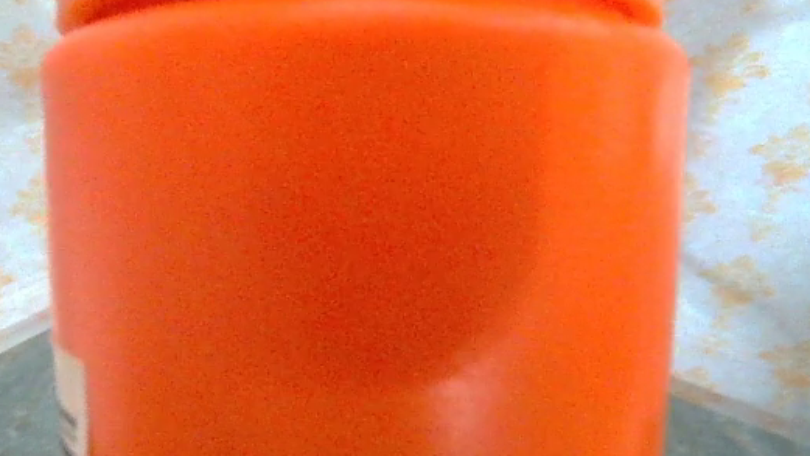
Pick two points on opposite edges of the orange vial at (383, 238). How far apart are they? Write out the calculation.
Actual size ≈ 5.8 cm
Opposite edges: (48, 238), (680, 238)
Size in pixels = 680 - 48 = 632 px
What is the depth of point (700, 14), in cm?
51.0
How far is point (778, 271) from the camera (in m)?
0.541
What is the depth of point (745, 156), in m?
0.526
